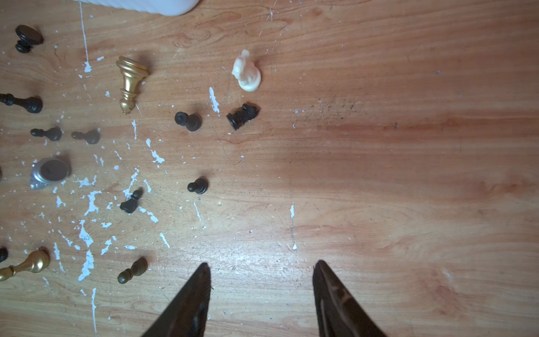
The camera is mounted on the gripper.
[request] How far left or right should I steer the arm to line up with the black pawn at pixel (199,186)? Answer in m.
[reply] 0.069 to the left
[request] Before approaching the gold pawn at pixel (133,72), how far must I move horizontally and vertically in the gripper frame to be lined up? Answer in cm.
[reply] 14.0 to the left, 8.0 up
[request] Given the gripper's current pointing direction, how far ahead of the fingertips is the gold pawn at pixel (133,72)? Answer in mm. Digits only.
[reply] 158
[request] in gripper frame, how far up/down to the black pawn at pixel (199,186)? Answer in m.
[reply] 0.021 down
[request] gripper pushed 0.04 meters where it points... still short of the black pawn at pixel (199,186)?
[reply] Yes
